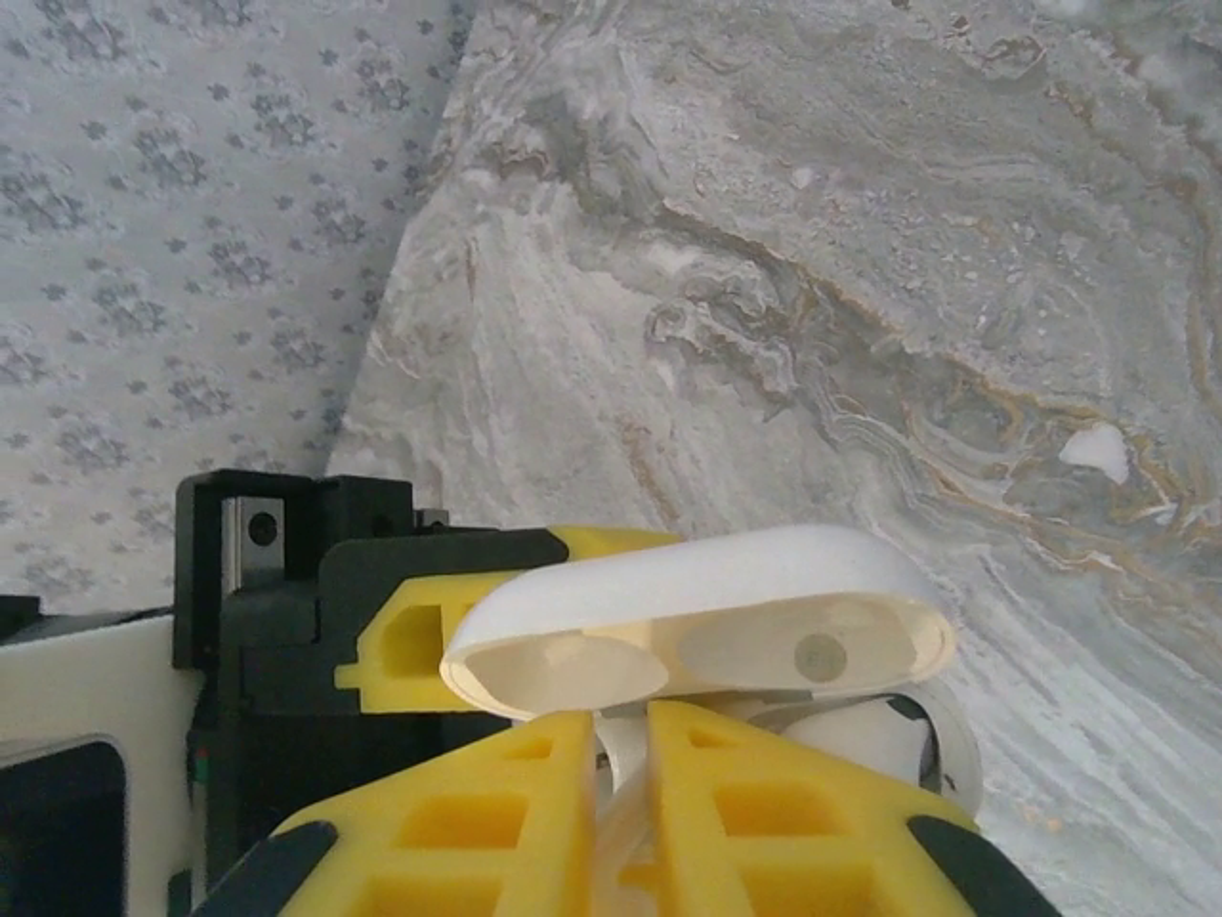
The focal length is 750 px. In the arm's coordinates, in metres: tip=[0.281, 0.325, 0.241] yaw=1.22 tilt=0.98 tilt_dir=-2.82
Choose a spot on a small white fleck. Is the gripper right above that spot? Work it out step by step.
Small white fleck: pixel (1100, 453)
Going straight down, the gripper lands at: (630, 740)
Gap right in the picture: about 0.020 m
Gap up in the picture: about 0.074 m
Picture right, in the arm's axes = (cos(yaw), sin(yaw)) = (cos(1.22), sin(1.22)) = (0.344, 0.939)
Picture up, in the arm's axes = (-sin(yaw), cos(yaw)) = (-0.939, 0.344)
Move = gap right * picture right + gap up * picture up = 0.020 * (0.344, 0.939) + 0.074 * (-0.939, 0.344) = (-0.063, 0.044) m
Goal = tip + move = (0.281, 0.325) + (-0.063, 0.044) = (0.218, 0.369) m
Length of the move = sqrt((-0.063)^2 + 0.044^2) = 0.077 m
Lined up (within 0.02 m)? 0.077 >= 0.02, so no
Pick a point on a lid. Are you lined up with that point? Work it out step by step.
Lid: pixel (707, 612)
Going straight down, the gripper lands at: (630, 740)
Gap right in the picture: about 0.019 m
Gap up in the picture: about 0.014 m
Picture right, in the arm's axes = (cos(yaw), sin(yaw)) = (cos(1.22), sin(1.22)) = (0.344, 0.939)
Picture up, in the arm's axes = (-sin(yaw), cos(yaw)) = (-0.939, 0.344)
Move = gap right * picture right + gap up * picture up = 0.019 * (0.344, 0.939) + 0.014 * (-0.939, 0.344) = (-0.007, 0.023) m
Goal = tip + move = (0.281, 0.325) + (-0.007, 0.023) = (0.274, 0.348) m
Length of the move = sqrt((-0.007)^2 + 0.023^2) = 0.024 m
Lined up (within 0.02 m)? 0.024 >= 0.02, so no
